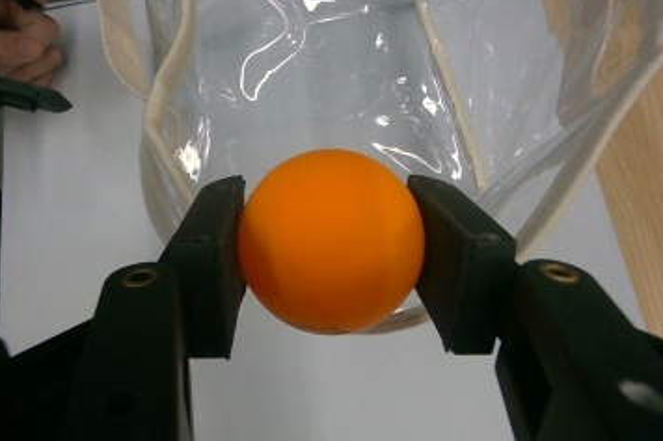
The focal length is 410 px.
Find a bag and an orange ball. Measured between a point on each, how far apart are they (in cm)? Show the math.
Bag: at (477, 88), depth ≈ 33.6 cm
Orange ball: at (332, 229), depth ≈ 8.4 cm
Gap across the image ≈ 18.1 cm
Depth gap = 33.6 − 8.4 = 25.2 cm
Total distance = √(gap across the image² + depth gap²) = √(18.1² + 25.2²) = 31.0 cm
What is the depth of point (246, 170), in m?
0.34
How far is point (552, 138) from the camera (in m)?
0.32
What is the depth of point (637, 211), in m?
0.33
